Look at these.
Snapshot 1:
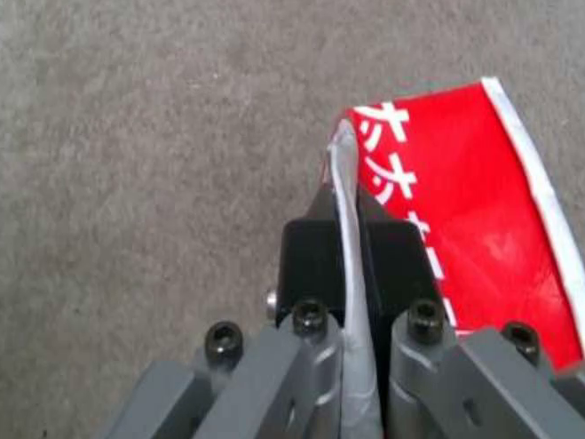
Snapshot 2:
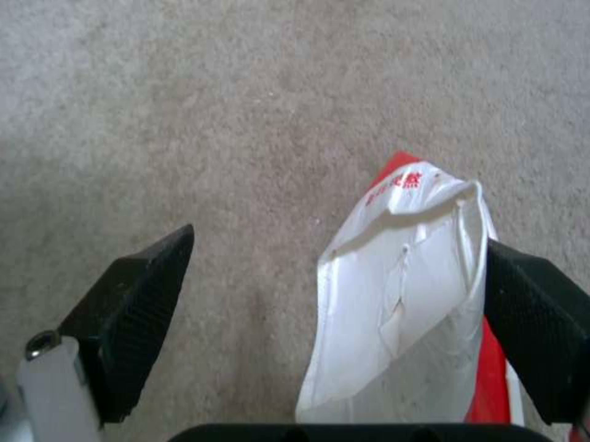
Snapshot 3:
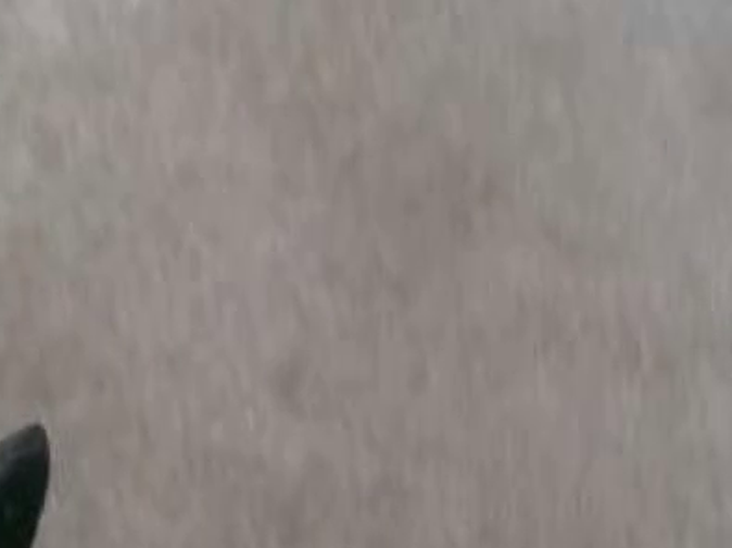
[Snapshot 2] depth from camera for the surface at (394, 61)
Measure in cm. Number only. 25.8
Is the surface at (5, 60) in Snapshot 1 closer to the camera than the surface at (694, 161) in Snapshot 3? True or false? true
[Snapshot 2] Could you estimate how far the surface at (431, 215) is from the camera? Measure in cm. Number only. 11.4
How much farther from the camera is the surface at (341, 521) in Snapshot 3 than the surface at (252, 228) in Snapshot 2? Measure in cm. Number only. 11.7
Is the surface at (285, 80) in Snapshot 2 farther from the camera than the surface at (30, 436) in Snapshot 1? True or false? true
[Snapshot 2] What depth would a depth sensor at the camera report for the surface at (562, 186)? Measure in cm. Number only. 20.0
